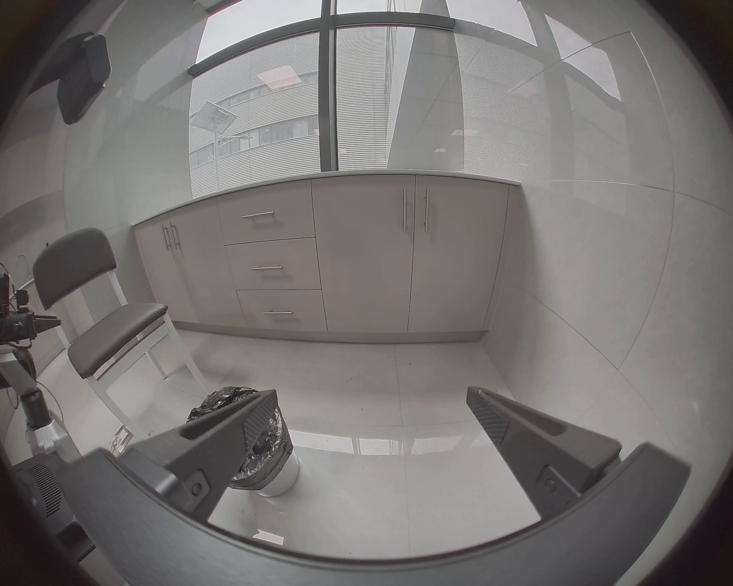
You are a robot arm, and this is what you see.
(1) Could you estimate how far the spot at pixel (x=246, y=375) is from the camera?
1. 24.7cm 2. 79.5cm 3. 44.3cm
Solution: 2
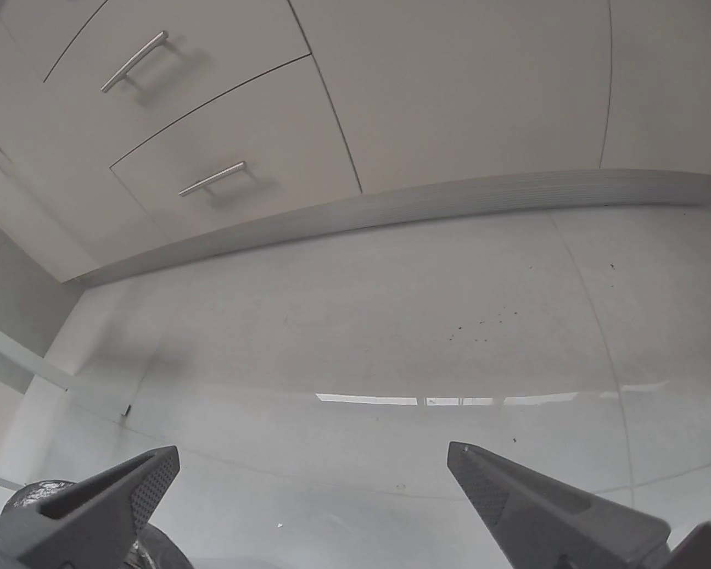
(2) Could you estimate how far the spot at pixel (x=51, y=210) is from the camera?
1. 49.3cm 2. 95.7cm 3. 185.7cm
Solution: 1
